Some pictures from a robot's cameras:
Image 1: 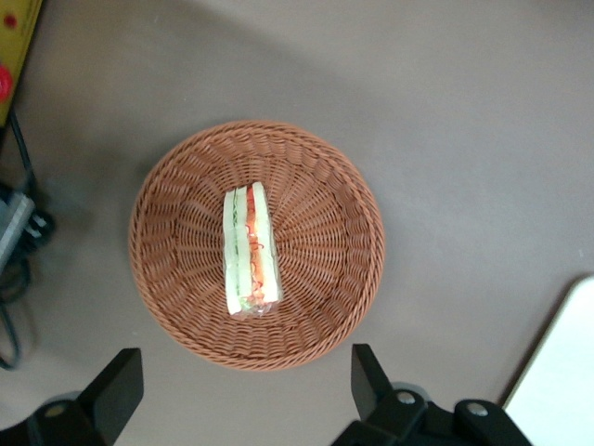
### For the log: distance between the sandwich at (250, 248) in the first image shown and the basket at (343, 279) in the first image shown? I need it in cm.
14.1 cm

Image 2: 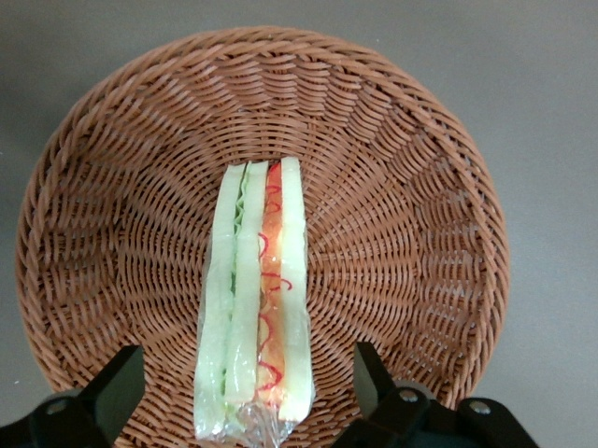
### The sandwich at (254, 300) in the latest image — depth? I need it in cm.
17.1 cm

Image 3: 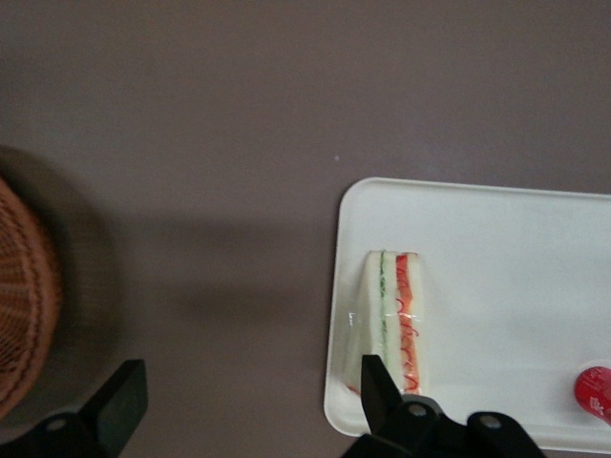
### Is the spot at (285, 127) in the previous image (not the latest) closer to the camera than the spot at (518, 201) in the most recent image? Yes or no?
Yes

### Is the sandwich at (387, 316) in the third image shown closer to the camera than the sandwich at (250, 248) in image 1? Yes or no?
Yes

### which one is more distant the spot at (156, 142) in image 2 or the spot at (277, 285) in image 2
The spot at (156, 142) in image 2

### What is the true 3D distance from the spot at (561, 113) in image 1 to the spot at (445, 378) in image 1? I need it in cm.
37.1 cm

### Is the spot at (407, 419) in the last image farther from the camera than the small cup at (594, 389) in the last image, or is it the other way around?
The small cup at (594, 389) in the last image

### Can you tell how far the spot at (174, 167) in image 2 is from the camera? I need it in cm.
24.5 cm

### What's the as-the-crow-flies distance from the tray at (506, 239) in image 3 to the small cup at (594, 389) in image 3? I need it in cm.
17.3 cm

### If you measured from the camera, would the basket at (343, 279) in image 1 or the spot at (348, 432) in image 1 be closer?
The spot at (348, 432) in image 1

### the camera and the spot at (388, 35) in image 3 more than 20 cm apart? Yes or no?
Yes

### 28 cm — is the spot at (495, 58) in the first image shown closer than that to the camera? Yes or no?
No

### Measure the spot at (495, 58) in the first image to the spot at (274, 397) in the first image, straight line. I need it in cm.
52.1 cm

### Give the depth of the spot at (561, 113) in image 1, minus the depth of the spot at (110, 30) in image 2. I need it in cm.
18.9 cm

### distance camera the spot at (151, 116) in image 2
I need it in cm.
21.9 cm

